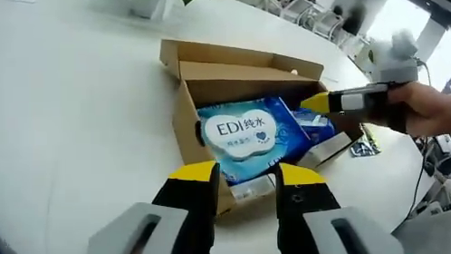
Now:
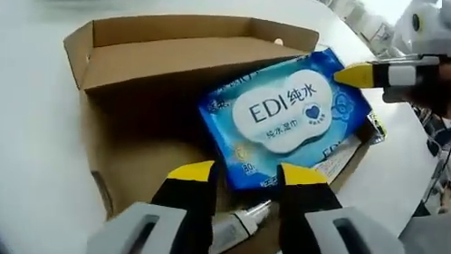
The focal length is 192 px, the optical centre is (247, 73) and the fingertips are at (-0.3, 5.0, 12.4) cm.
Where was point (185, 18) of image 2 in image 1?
[228, 49]
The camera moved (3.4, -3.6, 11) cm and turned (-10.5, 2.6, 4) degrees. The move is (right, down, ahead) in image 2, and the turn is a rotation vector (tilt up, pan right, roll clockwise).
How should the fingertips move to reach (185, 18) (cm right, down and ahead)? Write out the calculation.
Same point in image 1: (228, 49)
Lens distortion: too large to triangulate
Estimated depth: about 29.0 cm
Right of the camera: about -10.1 cm
Down from the camera: about -8.9 cm
Offset = (right, down, depth) - fingertips = (-10.1, -8.9, 29.0) - (-0.3, 5.0, 12.4) = (-9.8, -13.9, 16.6) cm
Would closing now pinch that exact spot? no
